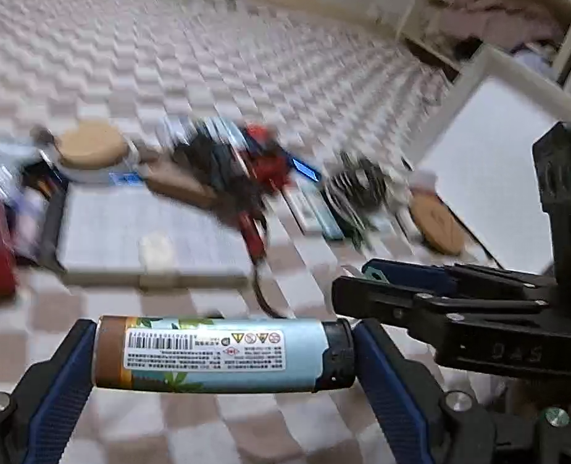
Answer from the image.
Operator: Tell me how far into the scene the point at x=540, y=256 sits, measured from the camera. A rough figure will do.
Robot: around 45 cm
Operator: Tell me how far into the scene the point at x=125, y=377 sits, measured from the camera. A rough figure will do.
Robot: around 10 cm
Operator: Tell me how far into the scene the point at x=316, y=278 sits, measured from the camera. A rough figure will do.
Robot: around 34 cm
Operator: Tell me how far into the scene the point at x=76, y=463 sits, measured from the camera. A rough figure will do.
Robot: around 15 cm
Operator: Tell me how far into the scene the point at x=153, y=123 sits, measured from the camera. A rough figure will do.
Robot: around 44 cm
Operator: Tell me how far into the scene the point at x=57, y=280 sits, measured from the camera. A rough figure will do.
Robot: around 24 cm
